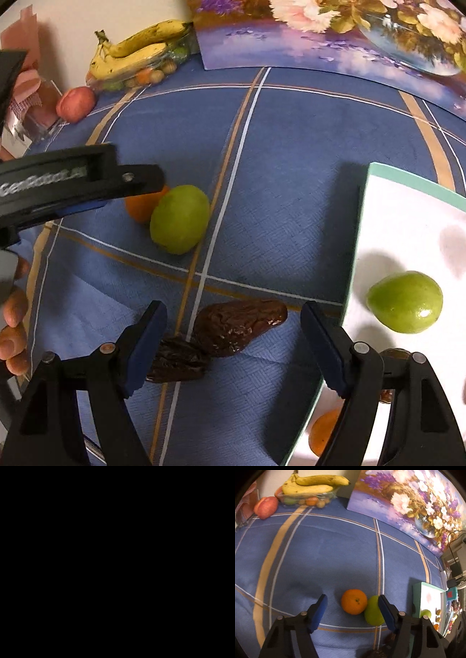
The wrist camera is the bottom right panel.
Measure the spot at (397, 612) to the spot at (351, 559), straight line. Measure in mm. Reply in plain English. The real-world distance between the spot at (397, 612) and the spot at (351, 559) is approximately 118mm.
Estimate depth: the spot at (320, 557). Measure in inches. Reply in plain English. The camera sees the spot at (320, 557) at a depth of 5.7in.
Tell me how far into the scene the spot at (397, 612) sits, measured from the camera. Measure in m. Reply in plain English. In camera coordinates, the spot at (397, 612) has a depth of 0.072m.
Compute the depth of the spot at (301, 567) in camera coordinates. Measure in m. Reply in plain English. Seen from the camera, the spot at (301, 567) lies at a depth of 0.130m.
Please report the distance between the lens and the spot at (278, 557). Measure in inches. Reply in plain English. From the lens, the spot at (278, 557) is about 4.8in away.
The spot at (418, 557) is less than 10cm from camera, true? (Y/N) N.
